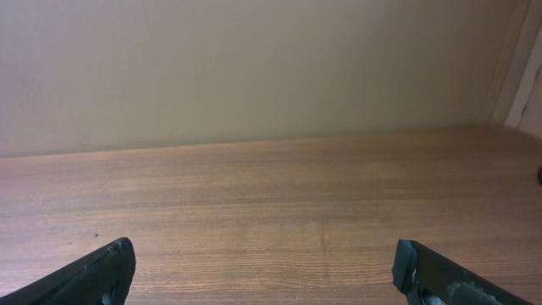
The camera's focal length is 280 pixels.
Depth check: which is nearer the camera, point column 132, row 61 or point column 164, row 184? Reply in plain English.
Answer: Point column 164, row 184, I think.
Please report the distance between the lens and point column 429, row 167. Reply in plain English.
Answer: 47.9 centimetres or so.
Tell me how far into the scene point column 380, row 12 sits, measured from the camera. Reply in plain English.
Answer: Maybe 53.2 centimetres.
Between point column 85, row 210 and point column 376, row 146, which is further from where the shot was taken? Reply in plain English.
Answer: Point column 376, row 146 is the farther one.
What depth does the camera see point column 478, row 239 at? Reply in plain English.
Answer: It's about 32.7 centimetres away.
